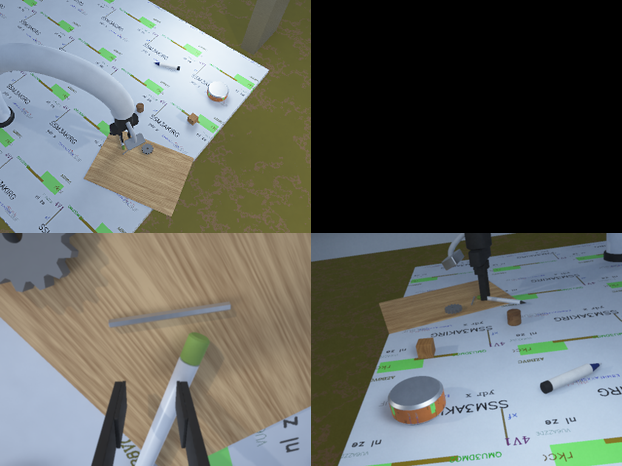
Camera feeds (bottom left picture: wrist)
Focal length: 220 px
<question>how far should the hand go to the side and up or down to be in front of the driver bit
[mm]</question>
<answer>right by 9 / up by 38</answer>
<question>Ignoring left-right and up-down, how far ahead of the fingers along the tool axis is the driver bit (mm)? Just the number.</question>
<answer>8</answer>
